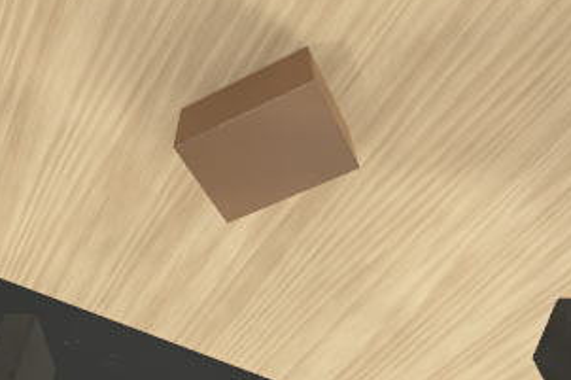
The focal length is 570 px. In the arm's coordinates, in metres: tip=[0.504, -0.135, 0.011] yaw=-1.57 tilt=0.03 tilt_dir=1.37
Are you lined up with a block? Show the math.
Block: at (265, 137)
Going straight down, the gripper lands at: (279, 171)
Offset right in the image ≈ -0.004 m
Offset up in the image ≈ 0.012 m
Image right, in the arm's axes = (cos(yaw), sin(yaw)) = (cos(-1.57), sin(-1.57)) = (0.001, -1.000)
Image up, in the arm's axes = (-sin(yaw), cos(yaw)) = (1.000, 0.001)
Move = offset right * image right + offset up * image up = -0.004 * (0.001, -1.000) + 0.012 * (1.000, 0.001) = (0.012, 0.004) m
Target = tip + move = (0.504, -0.135) + (0.012, 0.004) = (0.516, -0.131) m
Distance to move = sqrt(0.012^2 + 0.004^2) = 0.013 m
Lined up (within 0.02 m)? 0.013 < 0.02, so yes
